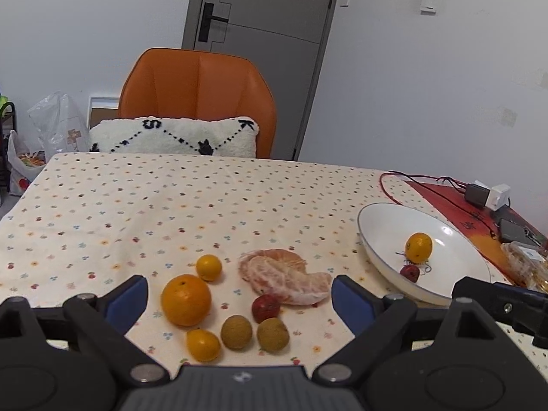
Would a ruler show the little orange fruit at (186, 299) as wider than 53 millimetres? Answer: no
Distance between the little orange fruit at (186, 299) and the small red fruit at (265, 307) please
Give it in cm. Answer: 6.8 centimetres
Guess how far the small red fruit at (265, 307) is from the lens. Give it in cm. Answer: 26.0 centimetres
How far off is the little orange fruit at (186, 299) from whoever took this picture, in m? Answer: 0.236 metres
